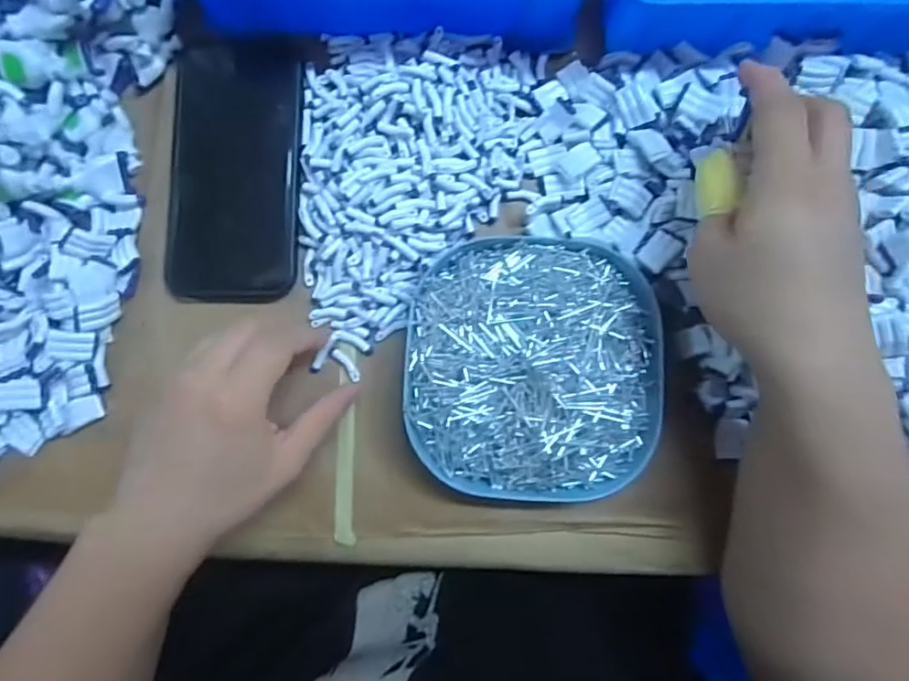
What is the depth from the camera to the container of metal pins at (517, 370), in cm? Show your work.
Edge pixels: (532, 236), (532, 503)
Actual size parallel to the image plane ≈ 15.0 cm
Apparent size = 503 - 236 = 267 px
Focal length ≈ 560 px
Distance from the camera = focal length * actual size / apparent size = 560 * 15.0 / 267 = 31.5 cm
